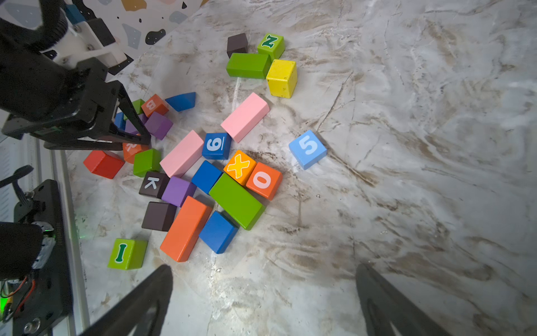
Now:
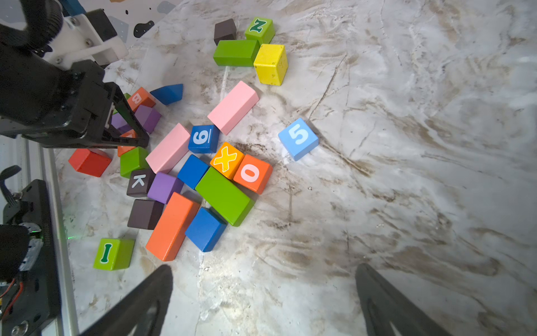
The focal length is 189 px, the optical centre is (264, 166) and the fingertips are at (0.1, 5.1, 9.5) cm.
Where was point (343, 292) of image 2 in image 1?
[349, 294]
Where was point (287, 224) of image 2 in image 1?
[296, 229]
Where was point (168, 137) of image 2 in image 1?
[181, 143]
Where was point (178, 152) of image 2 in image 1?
[191, 158]
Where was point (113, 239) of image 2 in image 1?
[127, 239]
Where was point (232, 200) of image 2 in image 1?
[244, 205]
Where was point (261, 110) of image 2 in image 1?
[272, 121]
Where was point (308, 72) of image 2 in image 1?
[317, 87]
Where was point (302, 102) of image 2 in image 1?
[311, 115]
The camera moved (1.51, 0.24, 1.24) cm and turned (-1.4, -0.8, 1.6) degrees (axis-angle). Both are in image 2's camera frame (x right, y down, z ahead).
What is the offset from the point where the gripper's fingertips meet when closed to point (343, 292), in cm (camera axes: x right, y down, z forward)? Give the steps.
In image 1: (349, 294)
Lens distortion: small
Corrected for the turn = (349, 294) rotated by (1.4, 0.8, -1.6) degrees = (354, 286)
Disparity in x = 354 - 343 = 11 px
Pixels from centre = 354 - 264 = 90 px
Depth = (focal length * move right - pixels from centre * move ahead) / disparity = (189 * 1.51 - 90 * 1.24) / 11 = (285.39 - 111.6) / 11 = 173.79 / 11 = 15.8 cm
Right of the camera ~ 6.6 cm
Down from the camera ~ 9.8 cm
From the fingertips = (right, down, depth) - fingertips = (6.6, 9.8, 15.8) - (0.1, 5.1, 9.5) = (6.5, 4.7, 6.3) cm
Between the fingers? no
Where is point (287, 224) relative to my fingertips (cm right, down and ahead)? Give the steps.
In image 1: (296, 229)
Lens distortion: small
Corrected for the turn = (296, 229) rotated by (1.4, 0.8, -1.6) degrees = (300, 223)
Disparity in x = 300 - 287 = 13 px
Pixels from centre = 300 - 264 = 36 px
Depth = (focal length * move right - pixels from centre * move ahead) / disparity = (189 * 1.51 - 36 * 1.24) / 13 = (285.39 - 44.64) / 13 = 240.75 / 13 = 18.5 cm
Right of the camera ~ 2.2 cm
Down from the camera ~ 5.3 cm
From the fingertips = (right, down, depth) - fingertips = (2.2, 5.3, 18.5) - (0.1, 5.1, 9.5) = (2.1, 0.2, 9.0) cm
Between the fingers? no
